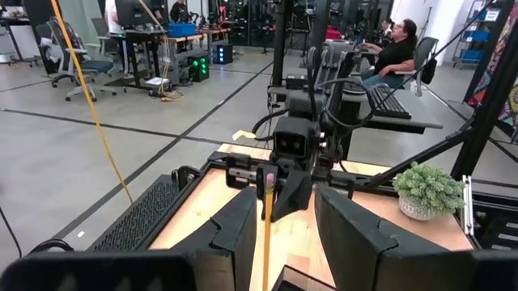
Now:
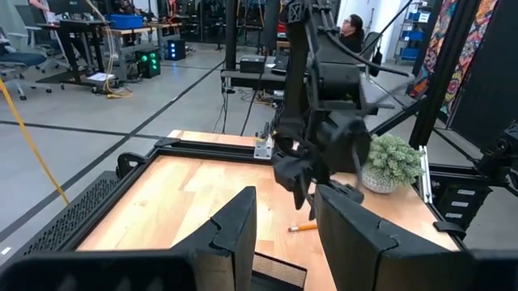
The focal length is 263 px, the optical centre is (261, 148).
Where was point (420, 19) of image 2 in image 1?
[487, 18]
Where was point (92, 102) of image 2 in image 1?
[149, 104]
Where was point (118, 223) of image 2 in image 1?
[179, 229]
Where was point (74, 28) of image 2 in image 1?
[137, 38]
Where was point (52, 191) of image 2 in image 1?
[117, 185]
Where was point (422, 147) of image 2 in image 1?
[465, 177]
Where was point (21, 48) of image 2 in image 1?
[94, 56]
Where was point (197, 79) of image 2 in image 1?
[242, 83]
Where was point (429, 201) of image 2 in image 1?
[470, 232]
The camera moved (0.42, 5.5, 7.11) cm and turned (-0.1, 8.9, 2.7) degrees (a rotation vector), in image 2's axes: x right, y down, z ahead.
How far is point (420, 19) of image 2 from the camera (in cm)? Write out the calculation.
Same point in image 1: (487, 18)
Lens distortion: small
Corrected for the turn = (487, 18) rotated by (0.1, -8.9, -2.7) degrees = (419, 23)
Shift in y = 23 - 19 = 4 px, too small to triangulate
Depth ≈ 519.3 cm
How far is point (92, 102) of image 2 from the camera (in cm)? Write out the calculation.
Same point in image 1: (149, 104)
Lens distortion: small
Corrected for the turn = (149, 104) rotated by (0.1, -8.9, -2.7) degrees = (95, 107)
Shift in y = 107 - 102 = 5 px, too small to triangulate
Depth ≈ 341.4 cm
